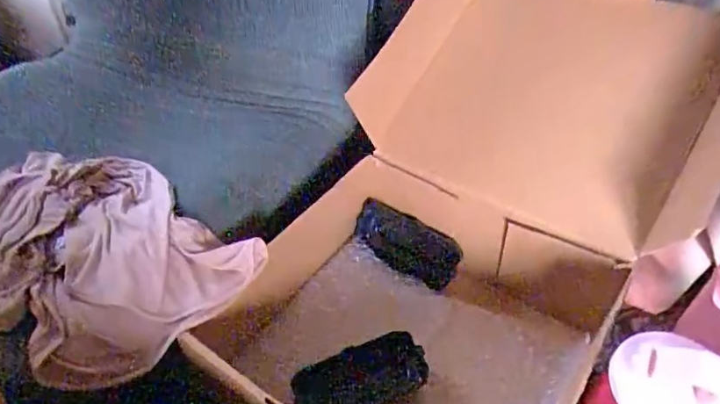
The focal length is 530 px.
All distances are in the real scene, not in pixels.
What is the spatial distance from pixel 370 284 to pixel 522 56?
32.9cm

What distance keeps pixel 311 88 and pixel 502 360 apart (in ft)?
1.159

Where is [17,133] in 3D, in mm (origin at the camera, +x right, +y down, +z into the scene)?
(-502, -100, 747)

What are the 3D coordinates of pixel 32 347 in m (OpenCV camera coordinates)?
(-0.232, 0.103, 0.356)

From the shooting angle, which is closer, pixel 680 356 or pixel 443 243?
pixel 680 356

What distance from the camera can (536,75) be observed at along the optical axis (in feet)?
2.180

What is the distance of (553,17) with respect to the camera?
1.978ft

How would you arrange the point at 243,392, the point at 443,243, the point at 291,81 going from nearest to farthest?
the point at 243,392
the point at 443,243
the point at 291,81

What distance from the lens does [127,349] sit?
1.213 feet

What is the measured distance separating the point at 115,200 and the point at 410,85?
333 millimetres

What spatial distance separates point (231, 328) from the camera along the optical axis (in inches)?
18.13

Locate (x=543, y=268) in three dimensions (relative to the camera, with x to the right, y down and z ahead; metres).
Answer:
(0.160, 0.058, 0.472)

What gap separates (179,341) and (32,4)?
35.77 inches

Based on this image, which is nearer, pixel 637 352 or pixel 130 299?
pixel 637 352

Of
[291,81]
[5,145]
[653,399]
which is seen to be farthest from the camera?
[5,145]

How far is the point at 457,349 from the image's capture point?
0.483m

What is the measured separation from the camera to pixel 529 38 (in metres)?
0.624

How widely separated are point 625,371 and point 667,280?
23.0 cm

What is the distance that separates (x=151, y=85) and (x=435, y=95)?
37.9 cm

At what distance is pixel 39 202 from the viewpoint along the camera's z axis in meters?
0.439

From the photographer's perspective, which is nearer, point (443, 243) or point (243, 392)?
point (243, 392)

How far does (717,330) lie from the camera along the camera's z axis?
0.359 metres

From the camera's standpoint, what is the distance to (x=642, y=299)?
54.0cm
